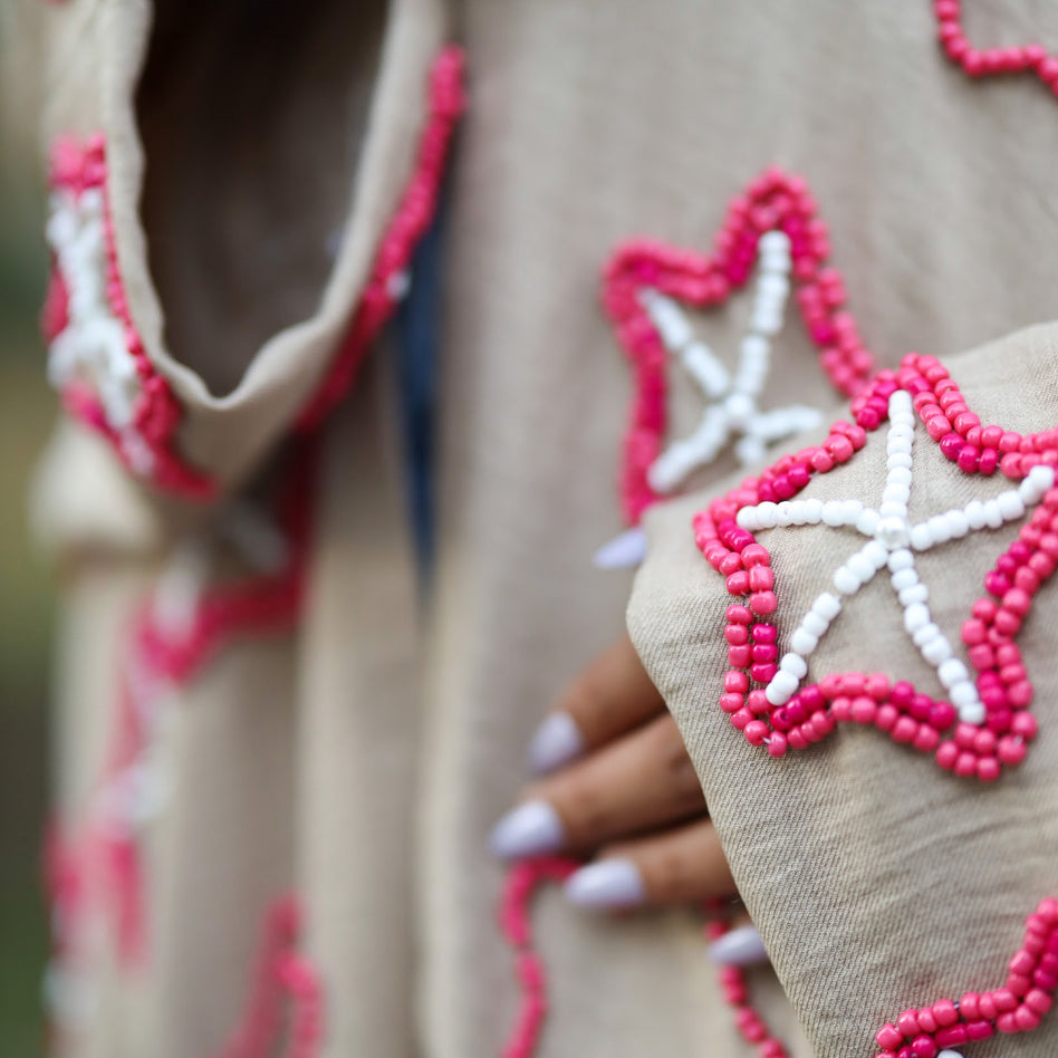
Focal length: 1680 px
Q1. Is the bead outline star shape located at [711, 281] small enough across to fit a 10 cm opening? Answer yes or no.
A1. Yes

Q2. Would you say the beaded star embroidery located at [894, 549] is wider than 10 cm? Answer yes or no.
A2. No

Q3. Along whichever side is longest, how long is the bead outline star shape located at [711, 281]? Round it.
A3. Best guess, 9 cm.

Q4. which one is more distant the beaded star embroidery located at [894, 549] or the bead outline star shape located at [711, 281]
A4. the bead outline star shape

